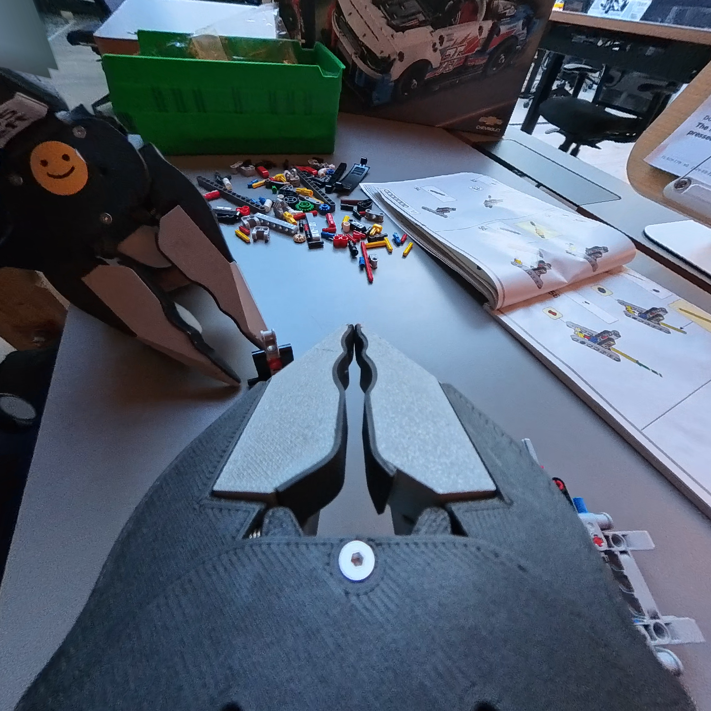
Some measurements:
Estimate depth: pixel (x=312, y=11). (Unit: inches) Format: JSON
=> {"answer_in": 20.3}
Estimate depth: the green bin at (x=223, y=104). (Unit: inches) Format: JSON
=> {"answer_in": 15.4}
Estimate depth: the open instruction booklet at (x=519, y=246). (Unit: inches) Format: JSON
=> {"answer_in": 11.7}
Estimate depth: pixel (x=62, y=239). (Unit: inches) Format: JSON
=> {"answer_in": 6.3}
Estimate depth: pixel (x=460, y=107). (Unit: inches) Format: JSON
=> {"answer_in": 22.6}
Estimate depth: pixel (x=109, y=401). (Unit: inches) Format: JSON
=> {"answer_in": 7.5}
